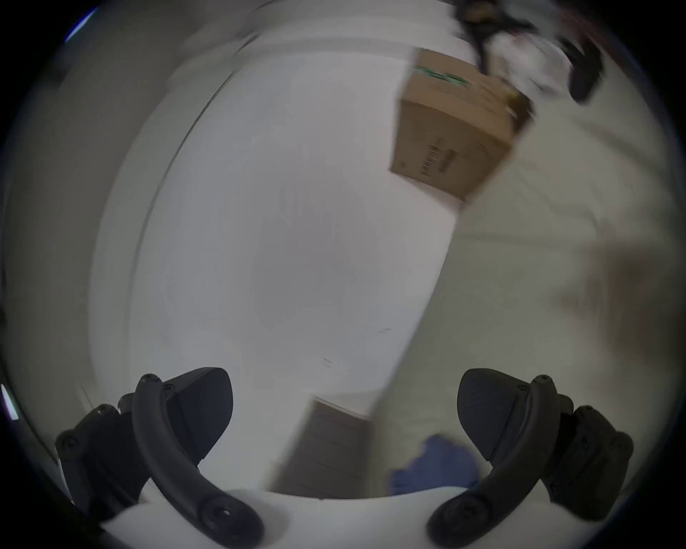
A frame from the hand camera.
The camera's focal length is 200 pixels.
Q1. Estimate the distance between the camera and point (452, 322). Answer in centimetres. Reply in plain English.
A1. The photo places point (452, 322) at a depth of 68.6 cm.

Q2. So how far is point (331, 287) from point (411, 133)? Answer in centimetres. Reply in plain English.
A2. From point (331, 287) to point (411, 133) it is 92.7 cm.

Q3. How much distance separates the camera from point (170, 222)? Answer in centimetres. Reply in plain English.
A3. In camera coordinates, point (170, 222) has a depth of 134.7 cm.

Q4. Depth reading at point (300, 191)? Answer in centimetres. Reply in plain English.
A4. The camera is separated from point (300, 191) by 120.8 cm.

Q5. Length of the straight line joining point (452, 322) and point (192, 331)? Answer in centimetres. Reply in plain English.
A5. The distance separating point (452, 322) and point (192, 331) is roughly 175.8 cm.

